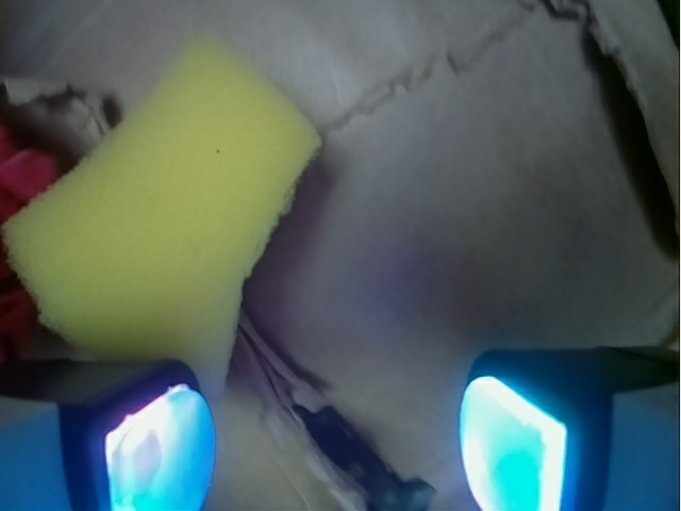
Operator: Assess if the surface at [421, 20] is at a larger distance from the camera than the surface at [365, 448].
Robot: no
Operator: What's the camera depth reading for the surface at [615, 111], in inches?
Robot: 3.2 inches
Operator: How far is the surface at [615, 111] to the surface at [365, 448], in inches?
Robot: 4.4 inches
Operator: Please tell me the depth of the surface at [378, 237] as seen from the camera. (in inches)
Robot: 3.4 inches
Operator: How far is the surface at [297, 202] from me, looking through this camera, in inches?
Robot: 3.4 inches
Operator: does the surface at [409, 179] sit further than 6 inches away from the lens
Robot: no
Operator: Give me the range from the camera to the surface at [445, 45]. (in inches)
Robot: 3.1 inches
